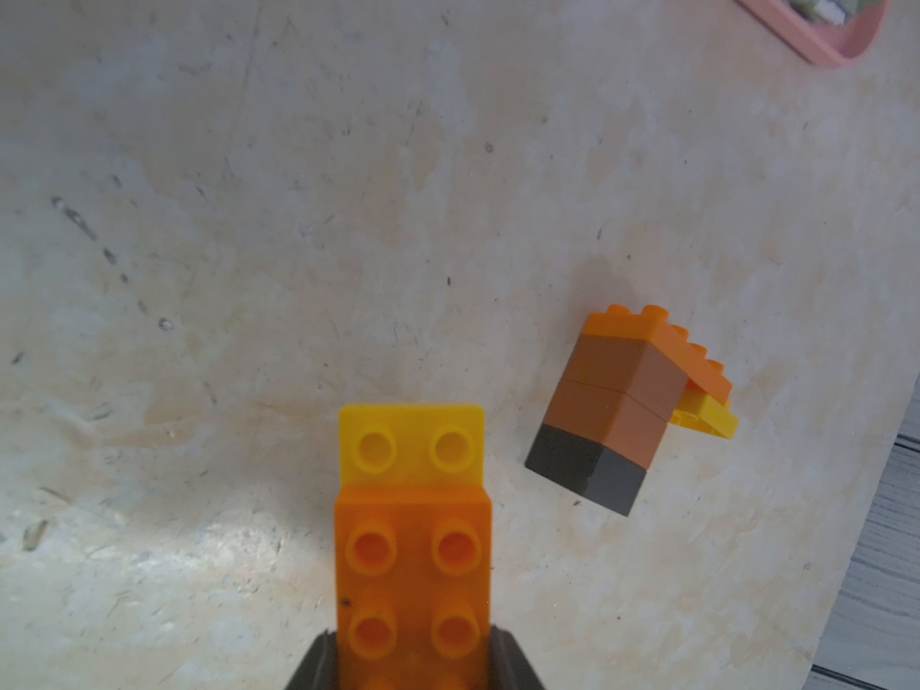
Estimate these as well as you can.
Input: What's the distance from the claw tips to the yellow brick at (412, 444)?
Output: I'd put it at 4.5 centimetres.
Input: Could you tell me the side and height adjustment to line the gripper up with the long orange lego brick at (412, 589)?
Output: 0.1 centimetres to the left and 2.4 centimetres up, roughly.
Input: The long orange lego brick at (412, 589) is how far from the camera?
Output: Close to 7.8 centimetres.
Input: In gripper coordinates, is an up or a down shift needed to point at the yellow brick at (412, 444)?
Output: For pointing at the yellow brick at (412, 444), the required vertical shift in the end effector's frame is up.
